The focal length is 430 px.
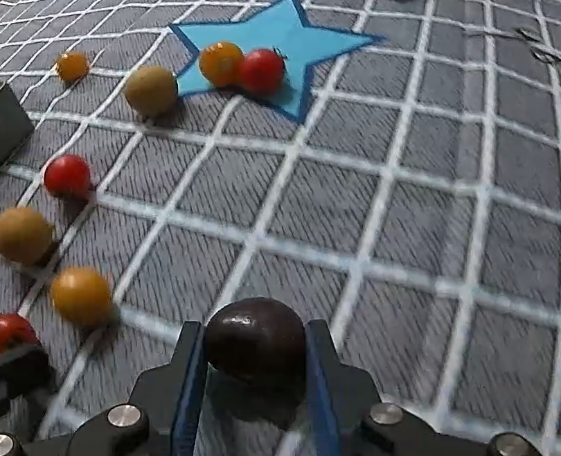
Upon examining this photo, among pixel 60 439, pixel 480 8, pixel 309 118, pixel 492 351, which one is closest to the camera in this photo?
pixel 60 439

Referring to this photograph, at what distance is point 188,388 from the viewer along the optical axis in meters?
0.090

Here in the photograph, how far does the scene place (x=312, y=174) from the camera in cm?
16.7

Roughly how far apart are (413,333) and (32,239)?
0.145m

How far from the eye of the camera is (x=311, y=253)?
0.147 m

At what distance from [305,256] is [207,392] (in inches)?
2.22

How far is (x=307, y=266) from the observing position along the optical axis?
0.145m

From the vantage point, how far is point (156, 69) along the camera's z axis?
190mm

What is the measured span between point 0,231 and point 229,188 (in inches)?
3.84

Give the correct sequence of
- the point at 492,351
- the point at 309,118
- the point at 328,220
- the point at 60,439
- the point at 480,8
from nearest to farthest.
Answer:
the point at 60,439
the point at 492,351
the point at 328,220
the point at 309,118
the point at 480,8

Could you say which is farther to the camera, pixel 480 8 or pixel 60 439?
pixel 480 8

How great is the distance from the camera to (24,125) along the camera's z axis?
20.7 centimetres

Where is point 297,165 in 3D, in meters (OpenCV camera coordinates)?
(0.007, -0.025, 0.170)

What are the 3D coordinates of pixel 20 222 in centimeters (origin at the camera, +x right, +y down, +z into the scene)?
(-10.3, -0.2, 14.8)

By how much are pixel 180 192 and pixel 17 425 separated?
11.4cm

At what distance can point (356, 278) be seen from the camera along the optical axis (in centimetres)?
14.0

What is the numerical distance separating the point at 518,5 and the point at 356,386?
0.277 m

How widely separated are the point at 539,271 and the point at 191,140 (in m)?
0.154

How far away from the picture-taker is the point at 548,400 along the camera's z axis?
10.7 centimetres

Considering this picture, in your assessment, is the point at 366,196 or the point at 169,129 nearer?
the point at 366,196

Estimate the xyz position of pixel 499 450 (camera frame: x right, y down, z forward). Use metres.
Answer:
(0.044, 0.043, 0.068)

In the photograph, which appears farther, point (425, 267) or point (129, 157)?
point (129, 157)

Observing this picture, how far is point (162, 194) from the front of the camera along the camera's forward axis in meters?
0.172
